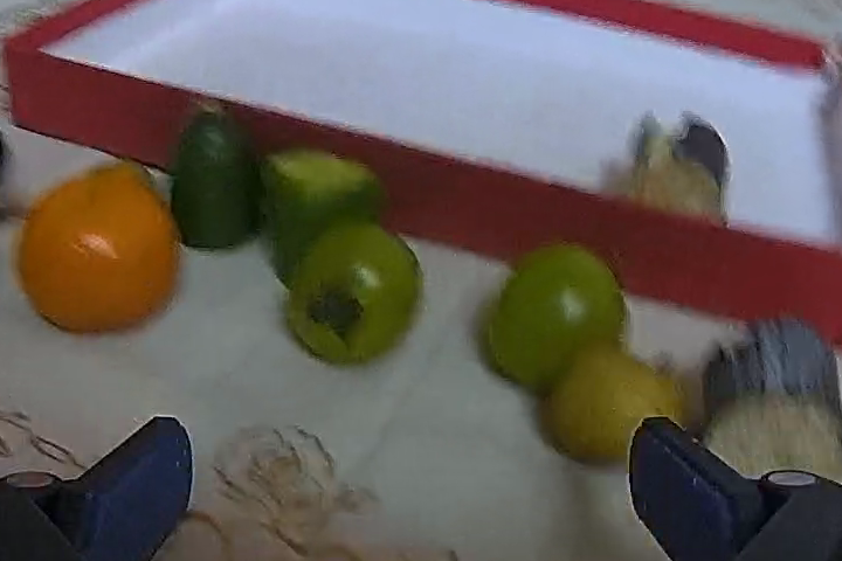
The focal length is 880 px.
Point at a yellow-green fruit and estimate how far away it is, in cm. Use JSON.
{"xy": [605, 392], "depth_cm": 18.8}
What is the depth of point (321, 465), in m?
0.190
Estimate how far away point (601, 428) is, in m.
0.185
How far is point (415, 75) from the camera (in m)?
0.375
